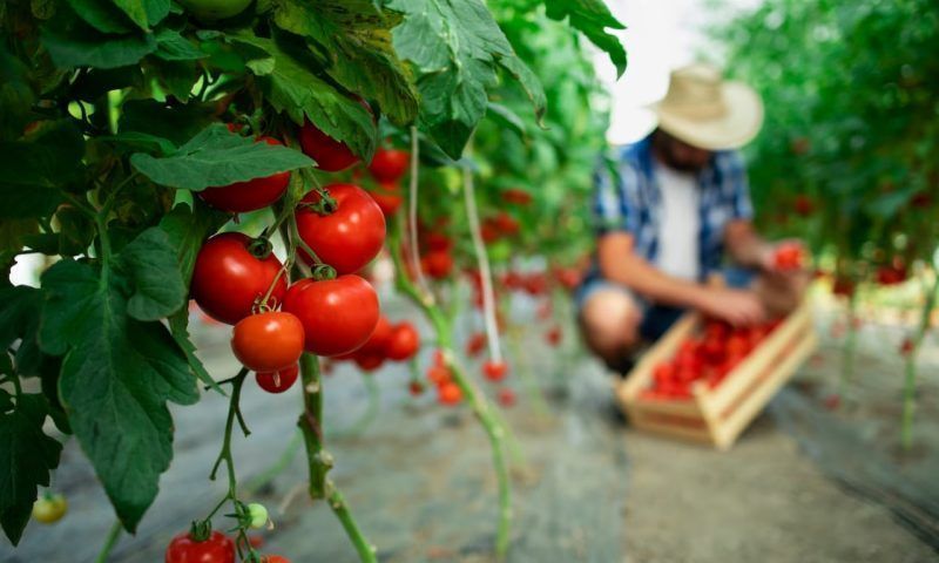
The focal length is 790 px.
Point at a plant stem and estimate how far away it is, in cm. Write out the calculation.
Location: (466, 391)
Endpoints: (393, 224), (506, 553)
Size in the image = √((506 − 393)² + (553 − 224)²) = 348 px
Real size ≈ 55.1 cm
Distance = focal length × real size / size in the image = 790 × 55.1 / 348 = 125.1 cm
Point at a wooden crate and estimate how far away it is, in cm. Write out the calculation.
Location: (730, 394)
Endpoints: (629, 418), (817, 343)
Size in the image = √((817 − 629)² + (418 − 343)²) = 202 px
Real size ≈ 46.7 cm
Distance = focal length × real size / size in the image = 790 × 46.7 / 202 = 182.6 cm
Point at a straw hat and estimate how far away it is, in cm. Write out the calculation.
Location: (709, 109)
Endpoints: (662, 99), (762, 123)
Size in the image = √((762 − 662)² + (123 − 99)²) = 103 px
Real size ≈ 28.4 cm
Distance = focal length × real size / size in the image = 790 × 28.4 / 103 = 217.8 cm
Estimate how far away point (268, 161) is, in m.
0.64
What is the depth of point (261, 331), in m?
0.66
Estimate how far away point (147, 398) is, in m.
0.64
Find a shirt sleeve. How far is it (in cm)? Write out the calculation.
Location: (615, 197)
Endpoints: (613, 231), (617, 160)
Size in the image = √((617 − 613)² + (231 − 160)²) = 71 px
Real size ≈ 19.5 cm
Distance = focal length × real size / size in the image = 790 × 19.5 / 71 = 217.0 cm
